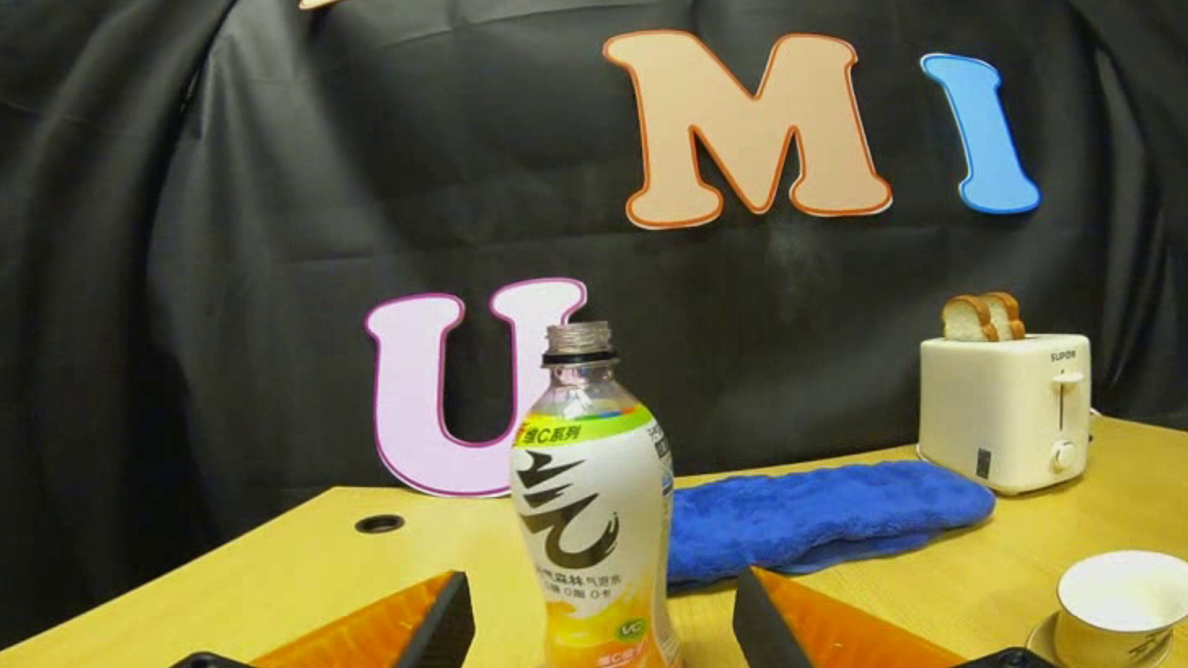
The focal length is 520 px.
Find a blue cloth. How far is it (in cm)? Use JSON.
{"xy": [792, 523], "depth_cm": 36.4}
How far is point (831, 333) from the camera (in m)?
0.649
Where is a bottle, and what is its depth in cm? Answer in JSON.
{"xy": [589, 470], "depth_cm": 16.9}
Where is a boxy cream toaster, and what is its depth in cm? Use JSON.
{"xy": [1003, 388], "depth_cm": 40.6}
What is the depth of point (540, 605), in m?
0.337
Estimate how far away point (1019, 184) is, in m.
0.577
